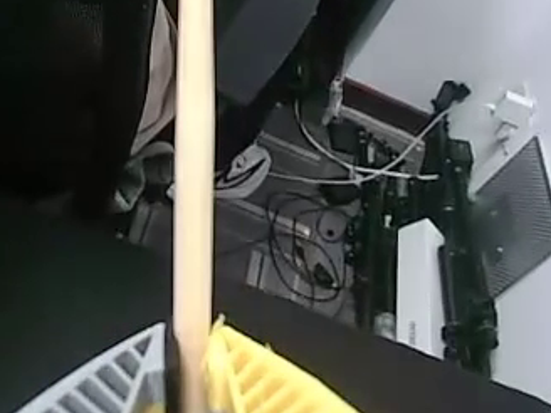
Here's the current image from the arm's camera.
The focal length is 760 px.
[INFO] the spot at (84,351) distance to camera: 42 centimeters
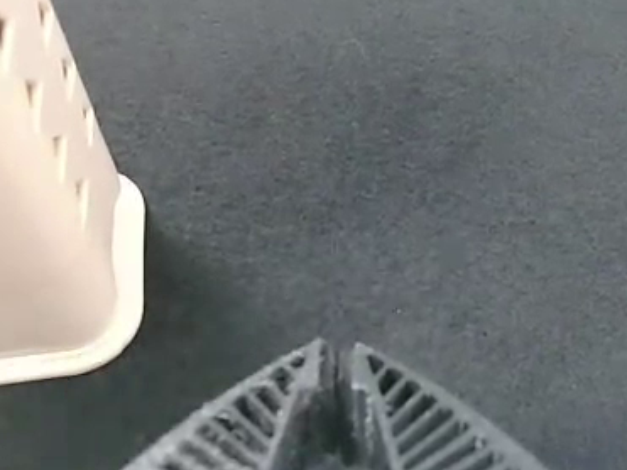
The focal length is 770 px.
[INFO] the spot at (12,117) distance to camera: 14 centimeters
